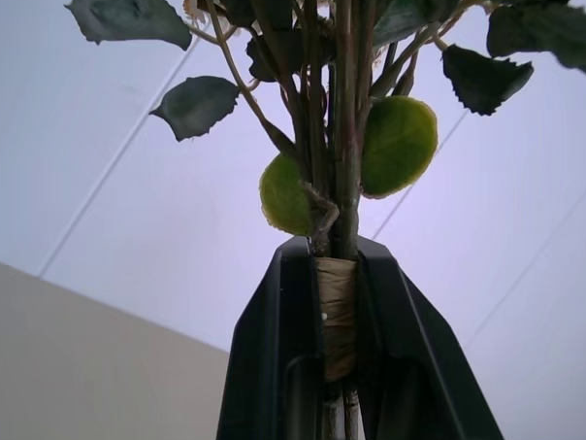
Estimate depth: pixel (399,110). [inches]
It's 3.5 inches away.

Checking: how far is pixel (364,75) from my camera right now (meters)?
It's 0.085 meters away.

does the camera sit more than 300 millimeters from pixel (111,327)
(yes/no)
yes

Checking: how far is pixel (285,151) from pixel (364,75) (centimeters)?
About 2.5 centimeters, straight-line.

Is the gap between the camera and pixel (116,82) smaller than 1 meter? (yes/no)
yes

